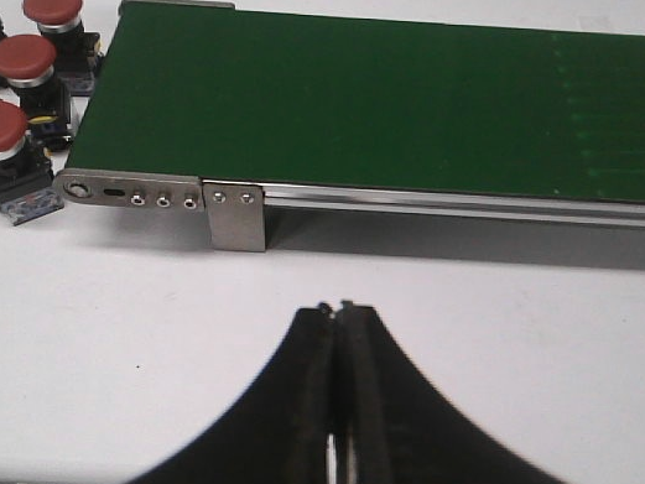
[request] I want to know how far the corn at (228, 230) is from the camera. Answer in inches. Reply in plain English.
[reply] I don't see the corn anywhere in the frame.
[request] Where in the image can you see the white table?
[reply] (456, 347)
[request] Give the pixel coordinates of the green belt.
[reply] (407, 99)
